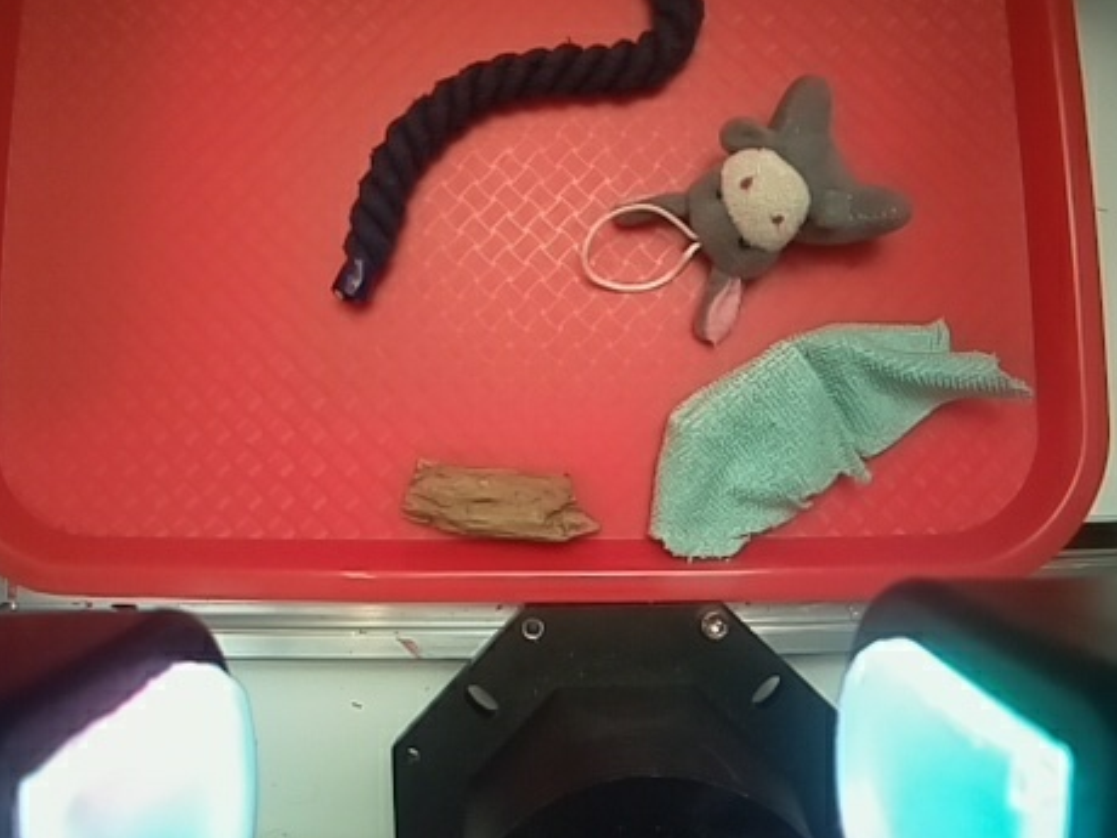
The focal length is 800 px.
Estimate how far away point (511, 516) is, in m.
0.27
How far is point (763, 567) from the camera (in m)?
0.26
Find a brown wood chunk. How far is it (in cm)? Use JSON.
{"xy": [501, 501], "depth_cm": 27.0}
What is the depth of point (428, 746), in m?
0.24
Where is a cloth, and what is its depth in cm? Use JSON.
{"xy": [807, 431], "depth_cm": 26.1}
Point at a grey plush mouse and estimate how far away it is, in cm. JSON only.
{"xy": [773, 202], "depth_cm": 24.6}
